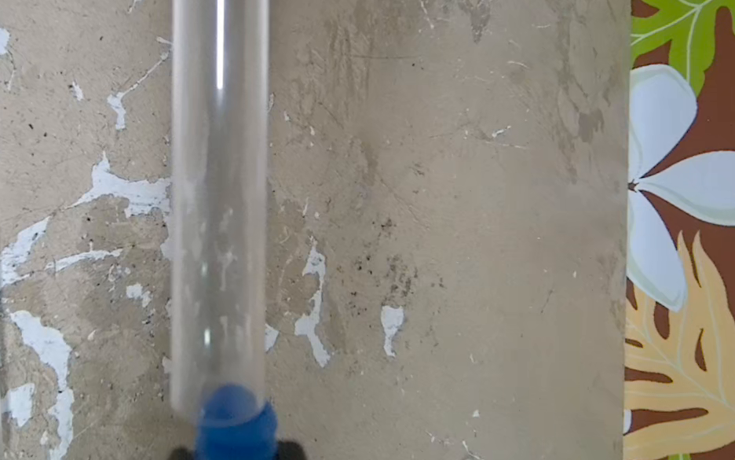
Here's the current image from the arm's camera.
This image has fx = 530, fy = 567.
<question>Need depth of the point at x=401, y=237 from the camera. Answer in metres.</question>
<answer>0.365 metres or so.</answer>
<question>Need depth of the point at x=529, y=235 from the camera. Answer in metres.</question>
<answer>0.474 metres or so.</answer>
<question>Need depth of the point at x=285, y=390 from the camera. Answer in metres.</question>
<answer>0.300 metres or so.</answer>
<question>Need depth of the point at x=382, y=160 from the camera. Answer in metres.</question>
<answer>0.351 metres or so.</answer>
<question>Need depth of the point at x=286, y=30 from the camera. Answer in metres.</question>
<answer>0.291 metres or so.</answer>
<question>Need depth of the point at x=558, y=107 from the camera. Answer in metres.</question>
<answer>0.503 metres or so.</answer>
